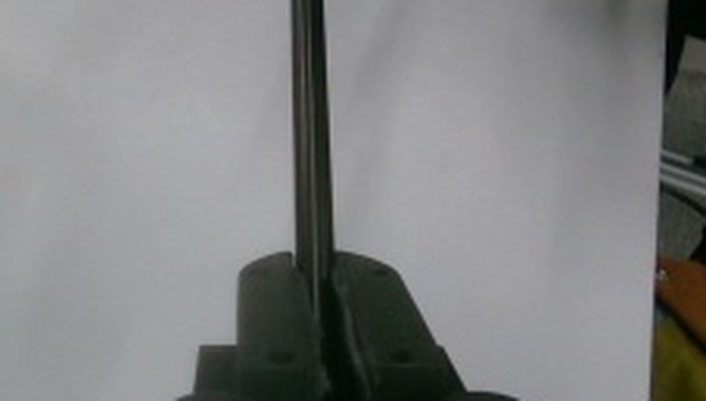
Q1. Which is farther away in this picture, the spot at column 452, row 396 or the spot at column 256, row 45?
A1. The spot at column 256, row 45.

Q2. Which is farther away in this picture, the spot at column 241, row 156 or the spot at column 695, row 175?
A2. The spot at column 695, row 175.

Q3. Which is farther away in this picture, the spot at column 692, row 355 or the spot at column 468, row 240?
A3. The spot at column 692, row 355.

